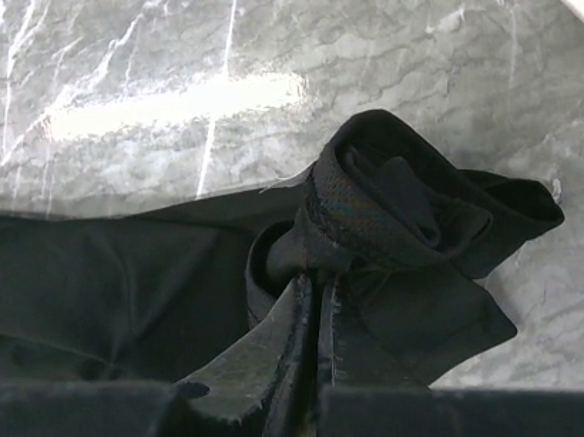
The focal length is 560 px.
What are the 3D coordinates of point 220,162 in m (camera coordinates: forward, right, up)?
(0.264, -0.033, 0.026)

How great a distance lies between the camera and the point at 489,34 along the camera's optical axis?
0.743 ft

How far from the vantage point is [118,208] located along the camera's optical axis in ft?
0.92

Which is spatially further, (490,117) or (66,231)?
(66,231)

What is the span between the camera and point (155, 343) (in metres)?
0.29

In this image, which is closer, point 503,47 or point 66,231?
point 503,47

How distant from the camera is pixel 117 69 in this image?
0.880 ft

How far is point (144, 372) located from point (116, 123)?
125mm

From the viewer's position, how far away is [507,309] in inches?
9.61

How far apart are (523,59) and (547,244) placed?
80 mm

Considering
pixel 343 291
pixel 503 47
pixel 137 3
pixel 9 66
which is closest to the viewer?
pixel 343 291

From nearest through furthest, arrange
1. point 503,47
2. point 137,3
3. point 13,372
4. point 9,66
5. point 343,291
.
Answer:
1. point 343,291
2. point 503,47
3. point 137,3
4. point 9,66
5. point 13,372

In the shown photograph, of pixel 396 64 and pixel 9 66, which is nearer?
pixel 396 64

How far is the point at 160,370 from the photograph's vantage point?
29.1cm

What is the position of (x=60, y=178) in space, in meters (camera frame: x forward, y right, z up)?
(0.286, -0.113, 0.020)

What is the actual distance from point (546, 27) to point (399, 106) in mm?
67

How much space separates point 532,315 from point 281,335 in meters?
0.18

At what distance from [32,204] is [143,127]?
0.241ft

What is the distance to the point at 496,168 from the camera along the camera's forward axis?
0.771 ft

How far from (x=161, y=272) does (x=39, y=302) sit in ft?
0.21

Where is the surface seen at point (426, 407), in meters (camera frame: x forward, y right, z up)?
(0.033, 0.008, -0.011)

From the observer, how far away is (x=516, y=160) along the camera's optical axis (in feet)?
0.76

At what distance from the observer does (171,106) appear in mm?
265
